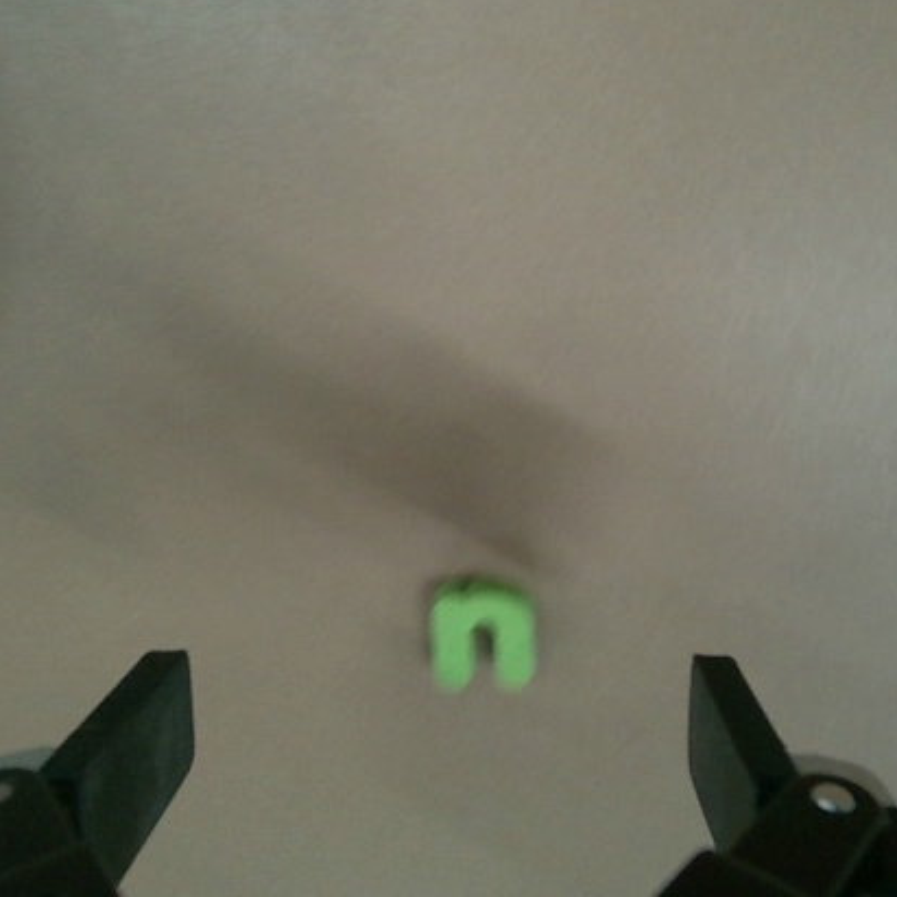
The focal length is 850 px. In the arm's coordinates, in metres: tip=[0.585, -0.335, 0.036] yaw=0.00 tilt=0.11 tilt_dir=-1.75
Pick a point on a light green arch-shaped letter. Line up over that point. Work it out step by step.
Light green arch-shaped letter: pixel (474, 607)
Spot straight below the gripper: (451, 622)
Gap right in the picture ≈ 0.006 m
Gap up in the picture ≈ 0.004 m
Picture right, in the arm's axes = (cos(yaw), sin(yaw)) = (cos(0.00), sin(0.00)) = (1.000, 0.000)
Picture up, in the arm's axes = (-sin(yaw), cos(yaw)) = (0.000, 1.000)
Move = gap right * picture right + gap up * picture up = 0.006 * (1.000, 0.000) + 0.004 * (0.000, 1.000) = (0.006, 0.004) m
Target = tip + move = (0.585, -0.335) + (0.006, 0.004) = (0.591, -0.331) m
Length of the move = sqrt(0.006^2 + 0.004^2) = 0.007 m
Lined up before the move (within 0.02 m)? 0.007 < 0.02, so yes
